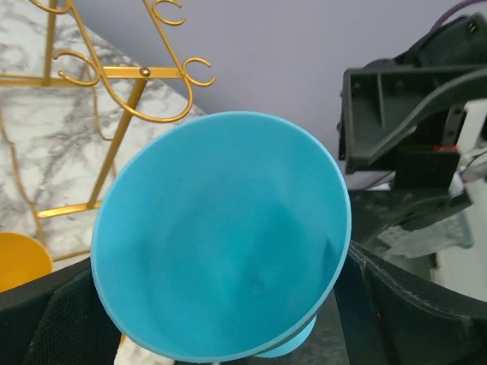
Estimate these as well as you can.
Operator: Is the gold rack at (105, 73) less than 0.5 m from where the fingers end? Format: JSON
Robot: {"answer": true}
